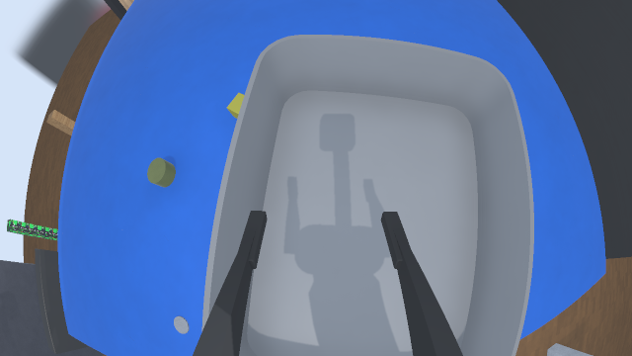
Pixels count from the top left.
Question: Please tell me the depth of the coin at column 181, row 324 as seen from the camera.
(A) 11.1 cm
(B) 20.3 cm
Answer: B

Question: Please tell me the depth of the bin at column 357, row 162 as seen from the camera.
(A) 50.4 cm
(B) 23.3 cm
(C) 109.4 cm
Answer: B

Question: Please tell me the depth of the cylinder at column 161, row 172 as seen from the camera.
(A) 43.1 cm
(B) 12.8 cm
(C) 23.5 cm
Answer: C

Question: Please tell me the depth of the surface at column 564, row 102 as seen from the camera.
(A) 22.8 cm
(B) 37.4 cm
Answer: A

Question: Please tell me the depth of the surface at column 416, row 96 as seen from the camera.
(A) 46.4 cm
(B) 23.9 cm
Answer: B

